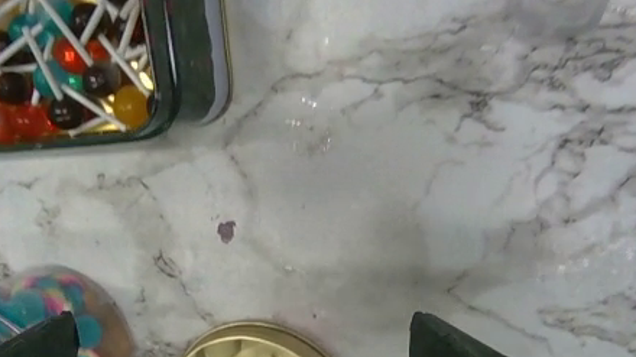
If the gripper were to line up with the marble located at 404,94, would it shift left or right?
Right.
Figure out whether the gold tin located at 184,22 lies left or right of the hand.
Left.
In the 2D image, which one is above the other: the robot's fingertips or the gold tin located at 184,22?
The gold tin located at 184,22.
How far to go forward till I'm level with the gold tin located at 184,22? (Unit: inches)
3.4 in.
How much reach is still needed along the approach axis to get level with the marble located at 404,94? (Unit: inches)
3.4 in.
